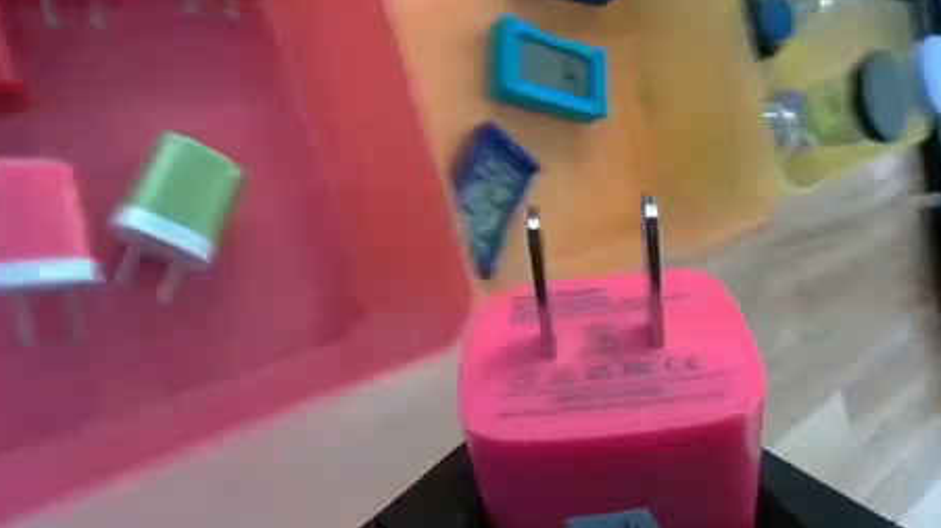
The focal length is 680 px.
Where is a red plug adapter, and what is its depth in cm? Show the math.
Location: (612, 385)
Edge pixels: (469, 439), (760, 413)
Apparent size = √((760 - 469)² + (439 - 413)²) = 292 px
Actual size ≈ 3.1 cm
Distance = focal length × actual size / apparent size = 680 × 3.1 / 292 = 7.2 cm
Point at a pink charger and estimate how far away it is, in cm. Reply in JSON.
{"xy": [28, 232], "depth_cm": 18.8}
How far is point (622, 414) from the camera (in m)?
0.073
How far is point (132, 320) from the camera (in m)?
0.228
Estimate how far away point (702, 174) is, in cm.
36.4
